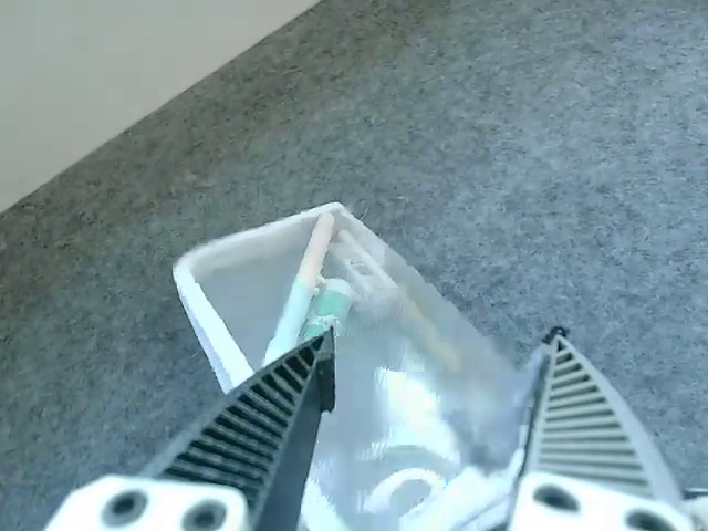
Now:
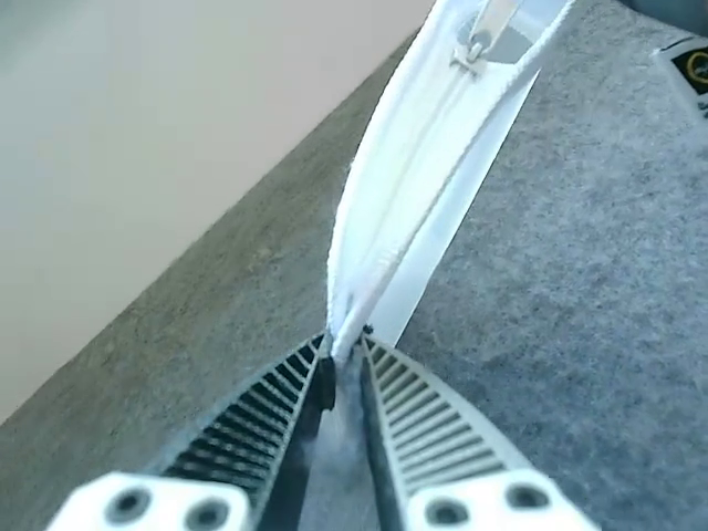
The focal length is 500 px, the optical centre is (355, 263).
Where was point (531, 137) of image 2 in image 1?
[469, 126]
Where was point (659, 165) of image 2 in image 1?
[567, 188]
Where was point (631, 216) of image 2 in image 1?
[534, 229]
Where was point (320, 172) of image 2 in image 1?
[258, 99]
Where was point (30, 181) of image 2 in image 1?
out of view
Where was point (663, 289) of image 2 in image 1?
[542, 300]
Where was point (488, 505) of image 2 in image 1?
on the gripper
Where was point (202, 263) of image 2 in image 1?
[117, 171]
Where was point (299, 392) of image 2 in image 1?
on the gripper
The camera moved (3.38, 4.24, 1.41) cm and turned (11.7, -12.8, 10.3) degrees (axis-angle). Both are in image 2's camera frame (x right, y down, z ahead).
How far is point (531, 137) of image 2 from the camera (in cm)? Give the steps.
Same point in image 1: (469, 126)
Lens distortion: small
With the camera's turn undone = (469, 126) rotated by (-11.7, 12.8, -10.3) degrees = (568, 196)
Shift in y = 196 - 137 = 59 px
Pixels from centre = 196 - 263 = -67 px
Depth = (focal length · move down - pixels from centre · move ahead) / shift = (500 · 4.24 - (-67) · 1.41) / 59 = (2120 - (-94.47)) / 59 = 2214.47 / 59 = 37.5 cm
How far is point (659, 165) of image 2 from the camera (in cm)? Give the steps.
Same point in image 1: (567, 188)
Lens distortion: small
With the camera's turn undone = (567, 188) rotated by (-11.7, 12.8, -10.3) degrees = (699, 236)
Shift in y = 236 - 165 = 71 px
Pixels from centre = 236 - 263 = -27 px
Depth = (focal length · move down - pixels from centre · move ahead) / shift = (500 · 4.24 - (-27) · 1.41) / 71 = (2120 - (-38.07)) / 71 = 2158.07 / 71 = 30.4 cm
